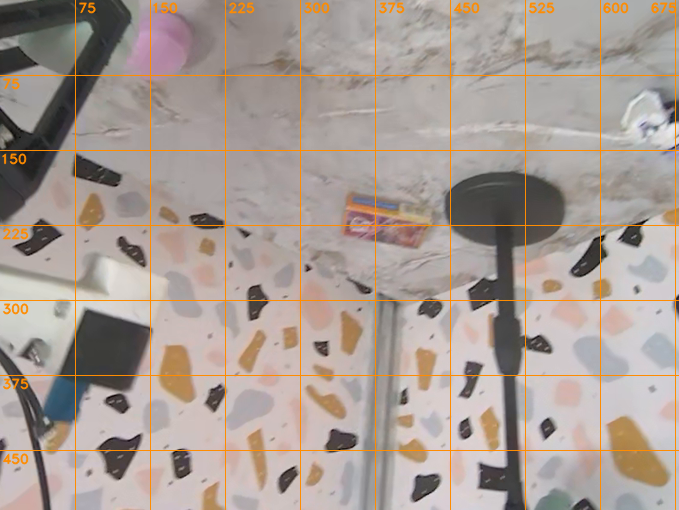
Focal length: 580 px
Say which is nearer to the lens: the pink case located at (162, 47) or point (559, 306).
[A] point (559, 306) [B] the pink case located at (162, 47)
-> B
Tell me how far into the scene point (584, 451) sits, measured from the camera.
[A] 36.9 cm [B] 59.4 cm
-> B
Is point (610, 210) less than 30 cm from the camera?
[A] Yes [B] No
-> B
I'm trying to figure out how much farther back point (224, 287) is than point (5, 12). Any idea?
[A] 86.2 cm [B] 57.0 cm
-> B
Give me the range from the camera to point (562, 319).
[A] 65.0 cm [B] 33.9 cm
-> A
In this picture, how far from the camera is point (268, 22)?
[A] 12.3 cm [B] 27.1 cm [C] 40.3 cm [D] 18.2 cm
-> C
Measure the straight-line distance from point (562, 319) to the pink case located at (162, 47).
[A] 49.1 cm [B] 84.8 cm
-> A
